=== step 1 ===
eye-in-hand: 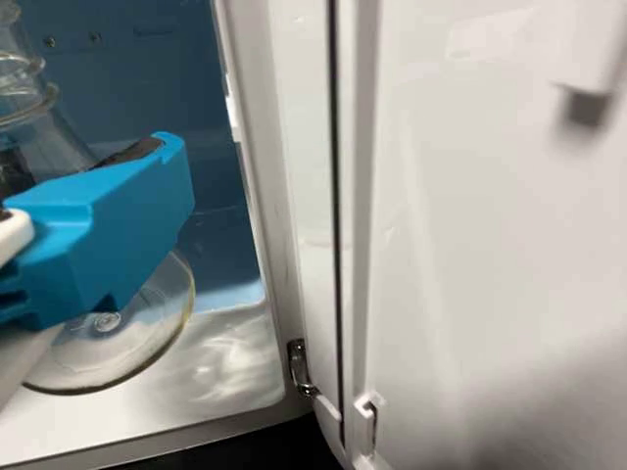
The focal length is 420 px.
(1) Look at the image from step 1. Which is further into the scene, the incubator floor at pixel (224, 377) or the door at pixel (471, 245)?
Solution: the incubator floor
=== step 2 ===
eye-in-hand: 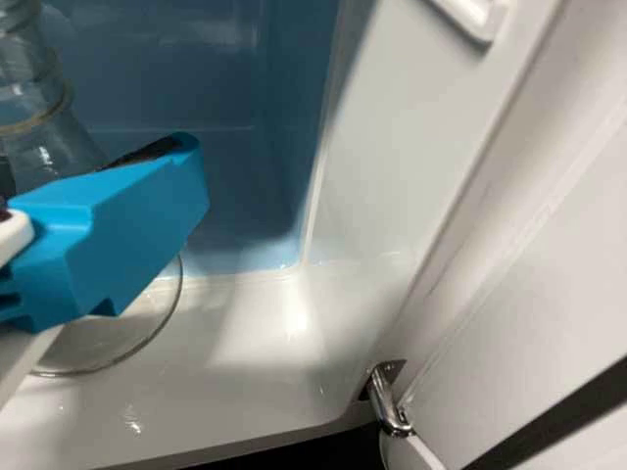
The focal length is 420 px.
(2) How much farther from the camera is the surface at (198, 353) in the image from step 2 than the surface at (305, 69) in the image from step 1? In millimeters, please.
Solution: 79 mm
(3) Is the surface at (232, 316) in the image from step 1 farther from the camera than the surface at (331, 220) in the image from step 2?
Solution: yes
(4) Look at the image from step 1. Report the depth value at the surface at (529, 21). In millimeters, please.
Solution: 72 mm
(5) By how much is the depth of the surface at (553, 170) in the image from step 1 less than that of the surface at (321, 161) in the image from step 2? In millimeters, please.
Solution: 108 mm
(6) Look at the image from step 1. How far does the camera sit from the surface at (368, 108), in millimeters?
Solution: 109 mm
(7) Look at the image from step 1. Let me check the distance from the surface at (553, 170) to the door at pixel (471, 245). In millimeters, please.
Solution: 27 mm
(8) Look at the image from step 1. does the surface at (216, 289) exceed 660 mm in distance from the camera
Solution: no
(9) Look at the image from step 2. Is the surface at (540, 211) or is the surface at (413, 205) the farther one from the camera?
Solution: the surface at (413, 205)
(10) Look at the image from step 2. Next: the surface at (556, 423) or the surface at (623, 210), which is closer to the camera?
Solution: the surface at (623, 210)
